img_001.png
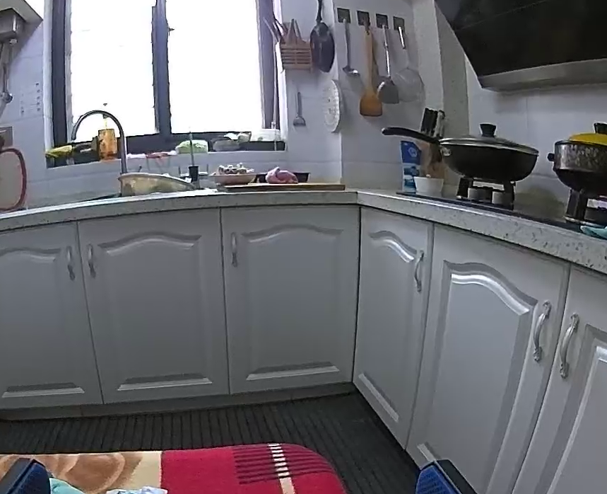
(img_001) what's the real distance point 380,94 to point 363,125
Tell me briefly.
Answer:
Roughly 0.15 m.
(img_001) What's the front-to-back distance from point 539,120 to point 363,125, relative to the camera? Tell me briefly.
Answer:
Looks like 0.43 m.
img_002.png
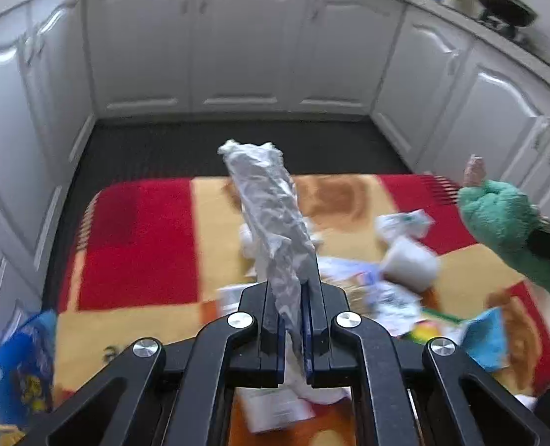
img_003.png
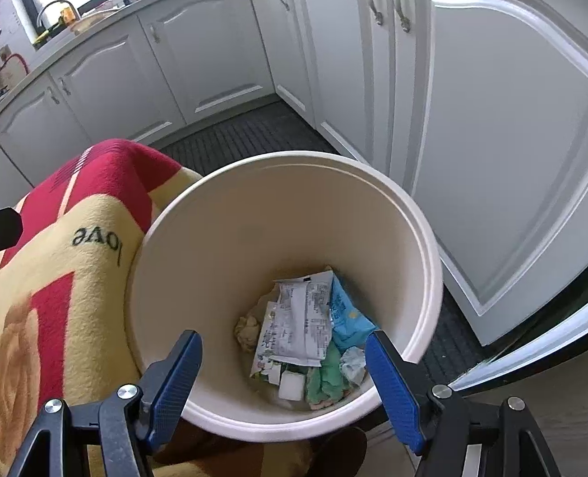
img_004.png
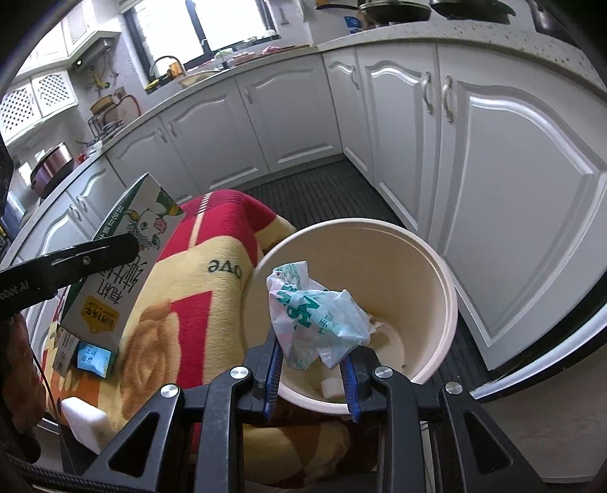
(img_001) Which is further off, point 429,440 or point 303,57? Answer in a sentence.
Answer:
That's point 303,57.
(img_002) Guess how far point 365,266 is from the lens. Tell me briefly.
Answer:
Roughly 0.30 m from the viewpoint.
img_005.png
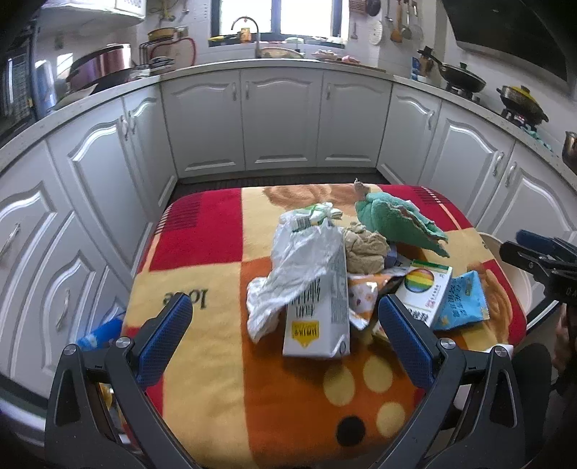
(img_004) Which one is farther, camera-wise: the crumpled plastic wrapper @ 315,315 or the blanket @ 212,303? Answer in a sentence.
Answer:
I think the blanket.
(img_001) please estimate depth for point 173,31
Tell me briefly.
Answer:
Depth: 1.92 m.
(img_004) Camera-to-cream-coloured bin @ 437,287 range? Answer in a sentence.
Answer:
It's about 0.26 m away.
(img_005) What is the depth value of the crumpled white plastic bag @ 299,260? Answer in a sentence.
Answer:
The depth is 0.18 m.
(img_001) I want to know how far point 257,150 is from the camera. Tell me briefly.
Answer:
1.97 m, roughly.
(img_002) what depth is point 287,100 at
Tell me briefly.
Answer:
Estimated at 1.36 m.
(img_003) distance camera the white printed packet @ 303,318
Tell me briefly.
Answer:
About 0.36 m from the camera.
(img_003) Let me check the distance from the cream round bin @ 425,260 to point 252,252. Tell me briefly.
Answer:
About 0.24 m apart.
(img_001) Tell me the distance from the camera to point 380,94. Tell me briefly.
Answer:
About 1.72 m.
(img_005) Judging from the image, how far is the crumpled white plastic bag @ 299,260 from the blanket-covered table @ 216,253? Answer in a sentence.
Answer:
My estimate is 0.14 m.
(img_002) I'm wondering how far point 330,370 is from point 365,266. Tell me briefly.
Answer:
Estimated: 0.24 m.
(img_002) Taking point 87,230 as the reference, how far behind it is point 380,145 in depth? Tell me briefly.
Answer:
About 1.11 m.
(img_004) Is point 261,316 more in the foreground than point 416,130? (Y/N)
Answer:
Y
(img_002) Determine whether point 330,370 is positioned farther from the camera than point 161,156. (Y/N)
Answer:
N
